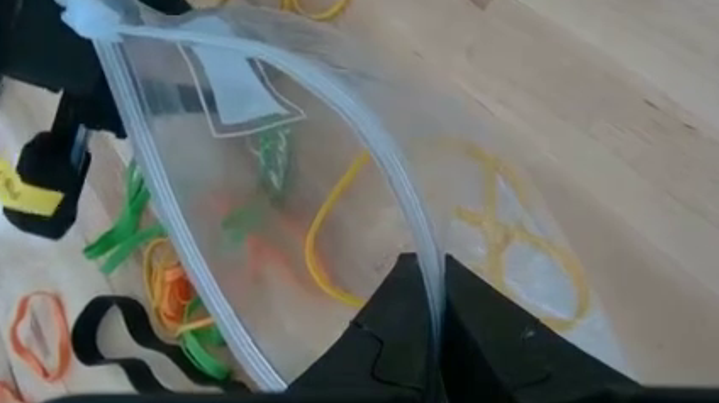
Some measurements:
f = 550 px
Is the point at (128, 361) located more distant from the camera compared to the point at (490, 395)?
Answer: Yes
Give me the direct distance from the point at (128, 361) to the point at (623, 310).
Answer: Straight line: 0.278 metres.
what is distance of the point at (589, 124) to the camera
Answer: 0.209 metres or so.
